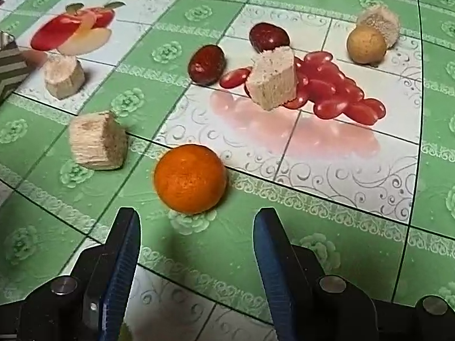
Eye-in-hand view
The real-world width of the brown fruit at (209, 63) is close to 2.2 cm.
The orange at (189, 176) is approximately 3.0 cm in width.
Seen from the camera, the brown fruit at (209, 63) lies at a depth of 19.9 cm.
